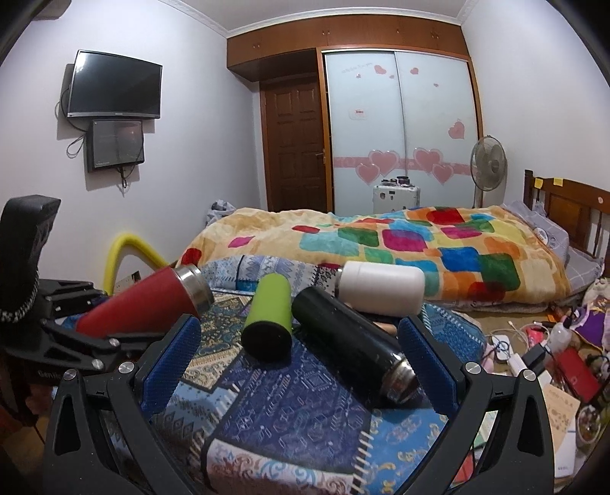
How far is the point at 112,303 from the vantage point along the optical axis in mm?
136

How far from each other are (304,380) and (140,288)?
0.205 meters

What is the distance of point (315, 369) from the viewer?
268 mm

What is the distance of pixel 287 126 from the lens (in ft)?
8.603

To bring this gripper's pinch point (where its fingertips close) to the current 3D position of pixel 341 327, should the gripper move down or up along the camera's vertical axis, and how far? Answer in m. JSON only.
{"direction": "down", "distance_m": 0.050}

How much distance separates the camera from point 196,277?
17.9cm

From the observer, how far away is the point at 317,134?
255.3 cm

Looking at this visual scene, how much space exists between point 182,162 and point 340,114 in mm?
1457

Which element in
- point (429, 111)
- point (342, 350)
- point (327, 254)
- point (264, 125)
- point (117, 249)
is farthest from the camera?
point (264, 125)

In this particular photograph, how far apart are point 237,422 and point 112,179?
4.754 ft

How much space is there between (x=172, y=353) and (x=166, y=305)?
0.087 meters

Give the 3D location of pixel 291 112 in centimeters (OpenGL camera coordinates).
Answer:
(-9.2, 173.0, -254.2)

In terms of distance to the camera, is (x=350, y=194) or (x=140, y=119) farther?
(x=350, y=194)

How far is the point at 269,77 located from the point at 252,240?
2.704 metres

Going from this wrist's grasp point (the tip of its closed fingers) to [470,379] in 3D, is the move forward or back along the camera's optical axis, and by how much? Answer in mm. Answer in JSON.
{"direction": "back", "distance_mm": 73}

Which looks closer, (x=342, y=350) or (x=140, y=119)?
(x=342, y=350)

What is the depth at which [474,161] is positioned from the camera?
123.5cm

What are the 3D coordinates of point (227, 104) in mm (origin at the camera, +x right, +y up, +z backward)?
(-755, 1584, -2077)

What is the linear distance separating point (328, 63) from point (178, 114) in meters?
1.452

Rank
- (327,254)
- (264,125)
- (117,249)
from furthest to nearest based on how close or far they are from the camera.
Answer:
1. (264,125)
2. (117,249)
3. (327,254)

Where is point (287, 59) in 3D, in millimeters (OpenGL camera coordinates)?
(-120, 2052, -1879)

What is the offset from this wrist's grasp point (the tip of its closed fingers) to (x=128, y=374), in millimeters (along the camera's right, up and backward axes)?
(-61, -6, 71)

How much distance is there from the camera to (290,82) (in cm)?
239.7

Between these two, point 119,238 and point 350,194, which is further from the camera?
point 350,194

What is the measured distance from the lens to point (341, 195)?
2.177 metres

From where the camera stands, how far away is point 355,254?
2.230ft

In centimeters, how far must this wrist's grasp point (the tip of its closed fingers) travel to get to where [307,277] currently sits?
50.8
